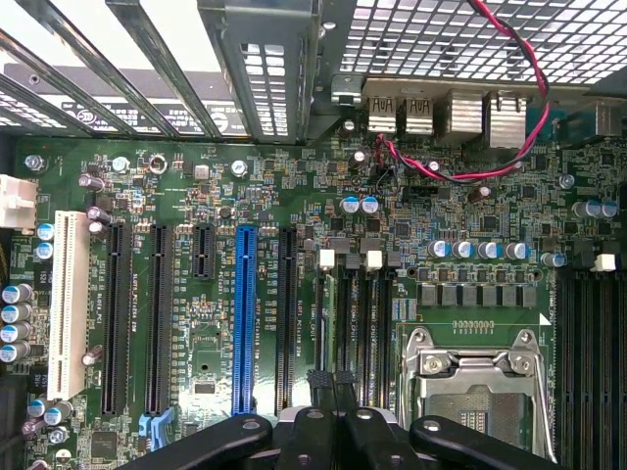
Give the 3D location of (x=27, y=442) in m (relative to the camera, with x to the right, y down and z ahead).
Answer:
(-0.138, 0.098, 0.185)

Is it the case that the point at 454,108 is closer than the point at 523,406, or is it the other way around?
the point at 454,108

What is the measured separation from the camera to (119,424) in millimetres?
188

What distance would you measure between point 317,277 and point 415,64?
0.345 ft

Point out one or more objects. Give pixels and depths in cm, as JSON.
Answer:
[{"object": "empty processor socket", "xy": [474, 387], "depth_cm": 19.4}]

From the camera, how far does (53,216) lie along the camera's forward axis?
189 mm

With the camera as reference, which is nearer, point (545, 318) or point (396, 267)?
point (396, 267)

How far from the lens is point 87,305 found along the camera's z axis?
0.613 ft

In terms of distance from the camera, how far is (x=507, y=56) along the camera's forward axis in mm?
144

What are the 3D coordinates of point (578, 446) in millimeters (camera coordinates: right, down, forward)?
(137, 107, 196)

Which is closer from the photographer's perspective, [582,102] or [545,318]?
[582,102]

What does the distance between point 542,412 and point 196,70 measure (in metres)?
0.222

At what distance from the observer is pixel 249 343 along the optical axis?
0.615 ft

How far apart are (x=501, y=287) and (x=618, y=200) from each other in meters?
0.083

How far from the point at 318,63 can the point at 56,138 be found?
138mm

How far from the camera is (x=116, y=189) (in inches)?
7.54

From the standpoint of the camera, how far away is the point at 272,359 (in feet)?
0.631

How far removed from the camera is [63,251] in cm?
17.6
